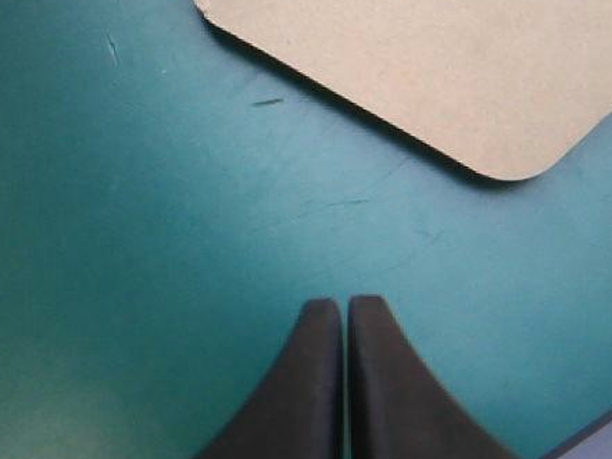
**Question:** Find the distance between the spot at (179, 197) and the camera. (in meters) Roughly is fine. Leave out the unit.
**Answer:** 0.21

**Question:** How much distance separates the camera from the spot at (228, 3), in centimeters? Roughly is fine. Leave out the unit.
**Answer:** 22

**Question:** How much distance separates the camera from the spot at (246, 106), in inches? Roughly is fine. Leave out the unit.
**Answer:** 8

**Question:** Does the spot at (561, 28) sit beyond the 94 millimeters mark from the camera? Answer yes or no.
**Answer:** yes

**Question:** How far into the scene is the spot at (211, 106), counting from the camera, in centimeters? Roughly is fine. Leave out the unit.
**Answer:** 21

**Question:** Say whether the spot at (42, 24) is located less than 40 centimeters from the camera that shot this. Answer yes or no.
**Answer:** yes

